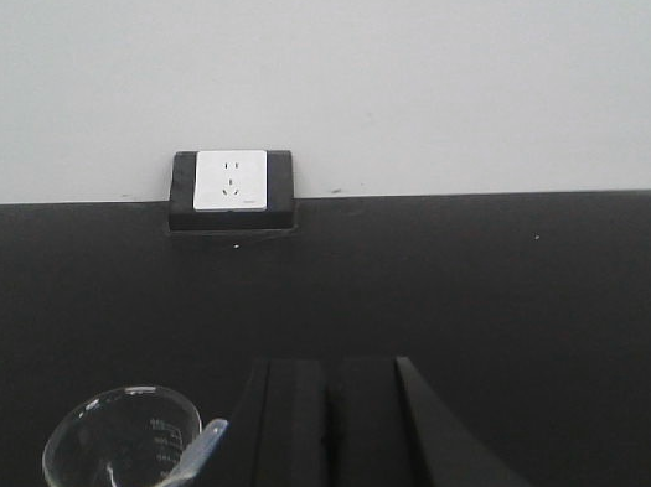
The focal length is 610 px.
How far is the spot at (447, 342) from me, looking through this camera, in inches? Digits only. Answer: 21.5
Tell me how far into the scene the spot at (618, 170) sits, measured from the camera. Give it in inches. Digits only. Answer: 32.3
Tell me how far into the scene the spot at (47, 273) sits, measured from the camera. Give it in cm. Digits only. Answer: 66.0
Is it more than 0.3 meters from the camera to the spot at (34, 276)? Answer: yes
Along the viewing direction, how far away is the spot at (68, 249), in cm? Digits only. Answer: 70.4
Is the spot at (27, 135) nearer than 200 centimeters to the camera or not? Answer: yes
